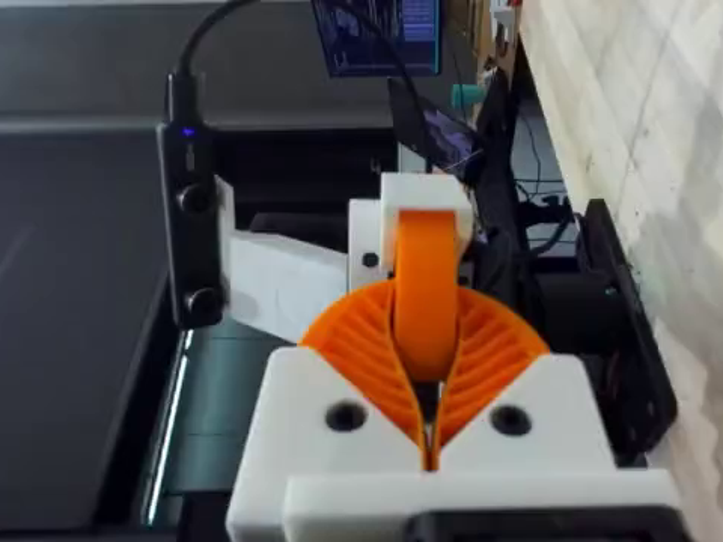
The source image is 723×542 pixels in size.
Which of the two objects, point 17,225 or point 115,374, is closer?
point 115,374

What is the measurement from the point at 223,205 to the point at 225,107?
7.459 ft

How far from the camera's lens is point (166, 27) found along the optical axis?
2.227 metres

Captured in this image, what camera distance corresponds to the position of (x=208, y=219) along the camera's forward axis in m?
0.325

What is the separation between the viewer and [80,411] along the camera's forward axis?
1.949 metres

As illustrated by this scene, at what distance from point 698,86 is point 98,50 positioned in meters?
2.531

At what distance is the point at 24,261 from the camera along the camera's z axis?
229.5cm

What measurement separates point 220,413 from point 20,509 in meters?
0.706

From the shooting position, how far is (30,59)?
239.8cm

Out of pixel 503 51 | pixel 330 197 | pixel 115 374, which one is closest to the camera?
pixel 503 51

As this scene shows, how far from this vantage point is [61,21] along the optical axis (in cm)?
227.5

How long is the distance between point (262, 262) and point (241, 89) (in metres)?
2.251

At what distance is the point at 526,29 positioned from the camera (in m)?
0.640

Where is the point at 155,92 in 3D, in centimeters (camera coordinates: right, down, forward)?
(-86.8, -76.1, 242.2)

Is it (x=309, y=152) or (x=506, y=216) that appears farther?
(x=309, y=152)

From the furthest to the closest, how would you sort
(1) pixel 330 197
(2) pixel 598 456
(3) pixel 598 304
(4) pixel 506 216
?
1. (1) pixel 330 197
2. (4) pixel 506 216
3. (3) pixel 598 304
4. (2) pixel 598 456

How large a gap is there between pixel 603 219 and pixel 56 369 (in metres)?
2.093

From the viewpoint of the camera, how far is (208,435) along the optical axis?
89.12 inches

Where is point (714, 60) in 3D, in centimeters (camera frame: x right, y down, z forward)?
(17.4, -10.4, 25.6)

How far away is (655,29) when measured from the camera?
0.314m

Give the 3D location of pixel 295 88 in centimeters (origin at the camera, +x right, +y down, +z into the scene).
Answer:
(-27.2, -77.3, 234.7)

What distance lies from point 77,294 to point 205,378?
1.930 ft

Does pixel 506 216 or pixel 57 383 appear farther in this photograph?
pixel 57 383
